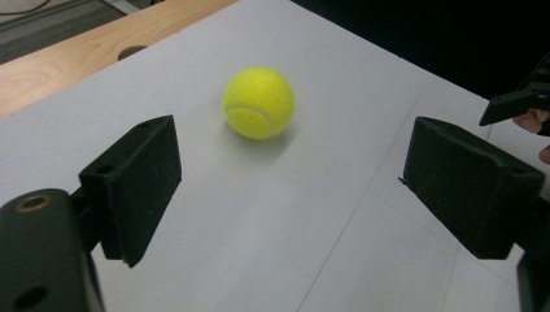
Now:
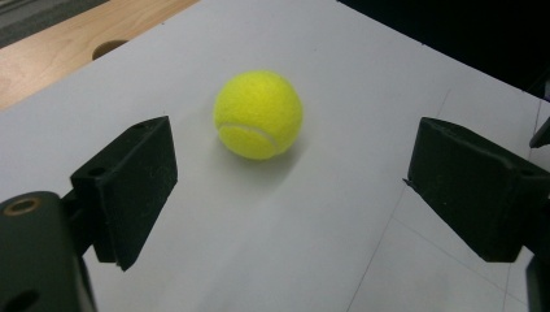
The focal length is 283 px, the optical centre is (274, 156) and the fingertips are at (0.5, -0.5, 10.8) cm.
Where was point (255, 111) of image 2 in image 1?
[256, 96]
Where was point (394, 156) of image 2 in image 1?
[374, 145]
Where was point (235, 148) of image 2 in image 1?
[239, 128]
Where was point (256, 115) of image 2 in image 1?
[257, 99]
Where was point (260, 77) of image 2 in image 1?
[261, 70]
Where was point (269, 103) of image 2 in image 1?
[268, 90]
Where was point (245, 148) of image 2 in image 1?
[248, 128]
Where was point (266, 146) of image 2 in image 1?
[264, 125]
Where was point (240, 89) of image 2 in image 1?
[245, 79]
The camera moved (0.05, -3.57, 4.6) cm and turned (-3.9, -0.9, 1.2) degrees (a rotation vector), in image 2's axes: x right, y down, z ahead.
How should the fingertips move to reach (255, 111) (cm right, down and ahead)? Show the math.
Same point in image 1: (256, 96)
Lens distortion: small
Corrected for the turn = (256, 96) rotated by (3.9, 0.9, -1.2) degrees = (259, 76)
Shift in y = 76 − 111 = -35 px
Pixels from centre = 76 − 156 = -80 px
Depth = (focal length × move down − pixels from centre × move ahead) / shift = (283 × (-3.57) − (-80) × 4.6) / (-35) = (-1010.31 − (-368)) / (-35) = -642.31 / (-35) = 18.4 cm
Right of the camera = (x − centre x) × depth / focal length = (255 − 274) × 18.4 / 283 = -1.2 cm
Down from the camera = (y − centre y) × depth / focal length = (111 − 156) × 18.4 / 283 = -2.9 cm
From the fingertips = (right, down, depth) − fingertips = (-1.2, -2.9, 18.4) − (0.5, -0.5, 10.8) = (-1.7, -2.4, 7.6) cm
If I closed now, would that point be between the fingertips? no
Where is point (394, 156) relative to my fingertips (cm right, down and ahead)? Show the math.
Same point in image 1: (374, 145)
Lens distortion: small
Corrected for the turn = (374, 145) rotated by (3.9, 0.9, -1.2) degrees = (379, 123)
Shift in y = 123 − 156 = -33 px
Pixels from centre = 123 − 156 = -33 px
Depth = (focal length × move down − pixels from centre × move ahead) / shift = (283 × (-3.57) − (-33) × 4.6) / (-33) = (-1010.31 − (-151.8)) / (-33) = -858.51 / (-33) = 26.0 cm
Right of the camera = (x − centre x) × depth / focal length = (394 − 274) × 26.0 / 283 = 11.0 cm
Down from the camera = (y − centre y) × depth / focal length = (156 − 156) × 26.0 / 283 = 0.0 cm
From the fingertips = (right, down, depth) − fingertips = (11.0, 0.0, 26.0) − (0.5, -0.5, 10.8) = (10.5, 0.5, 15.2) cm
If I closed now, would that point be between the fingertips? no
